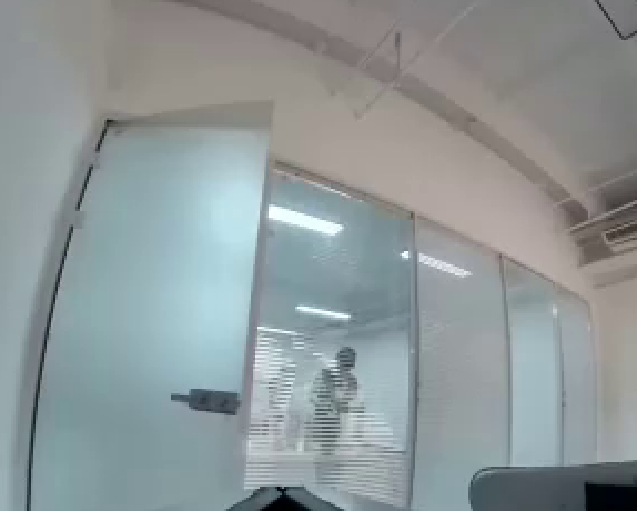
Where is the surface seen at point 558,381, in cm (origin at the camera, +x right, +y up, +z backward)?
(238.2, -111.1, -281.6)

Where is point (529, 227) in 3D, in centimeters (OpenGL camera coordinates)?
(215.9, 34.5, -327.0)

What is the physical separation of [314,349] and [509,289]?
198.9cm

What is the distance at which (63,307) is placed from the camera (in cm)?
114.9

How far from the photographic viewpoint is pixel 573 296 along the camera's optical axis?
348.6 cm

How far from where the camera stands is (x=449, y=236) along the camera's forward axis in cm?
249.6

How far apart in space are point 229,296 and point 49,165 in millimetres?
861

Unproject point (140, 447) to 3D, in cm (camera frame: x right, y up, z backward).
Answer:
(-60.7, -64.8, -92.2)

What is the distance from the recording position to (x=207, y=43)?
2.01 meters

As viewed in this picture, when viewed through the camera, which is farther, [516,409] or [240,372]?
[516,409]

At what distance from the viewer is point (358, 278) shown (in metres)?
1.95

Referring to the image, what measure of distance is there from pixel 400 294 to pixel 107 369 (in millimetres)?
1665

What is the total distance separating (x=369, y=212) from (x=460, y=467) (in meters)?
1.79

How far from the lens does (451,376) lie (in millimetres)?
2070

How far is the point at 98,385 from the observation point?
1.02m

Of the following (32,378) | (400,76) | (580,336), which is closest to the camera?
(32,378)

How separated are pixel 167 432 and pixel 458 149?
3102 mm

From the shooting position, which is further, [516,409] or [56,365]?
[516,409]

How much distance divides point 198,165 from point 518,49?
8.399ft

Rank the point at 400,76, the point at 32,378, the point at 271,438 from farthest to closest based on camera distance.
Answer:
the point at 400,76 > the point at 271,438 > the point at 32,378

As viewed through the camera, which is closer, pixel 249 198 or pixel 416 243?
pixel 249 198

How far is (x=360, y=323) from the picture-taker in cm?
185.7

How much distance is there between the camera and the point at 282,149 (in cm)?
197.6
